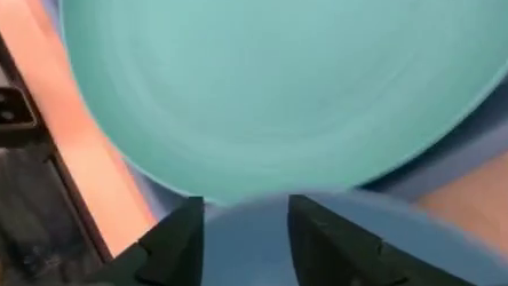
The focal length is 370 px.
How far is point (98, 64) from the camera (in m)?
0.229
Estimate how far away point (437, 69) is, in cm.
15.3
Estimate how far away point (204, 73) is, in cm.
22.0
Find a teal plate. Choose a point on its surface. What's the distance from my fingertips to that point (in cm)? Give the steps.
Where the fingertips would meet: at (244, 208), depth ≈ 10.9 cm
Teal plate: at (284, 58), depth ≈ 19.4 cm
Ahead = object depth − fingertip depth = 19.4 − 10.9 = 8.5 cm
Right of the fingertips ≈ 2.9 cm
Down from the fingertips ≈ -6.4 cm
Distance = √(ahead² + right² + down²) = √(8.5² + 2.9² + (-6.4)²) = 11.0 cm
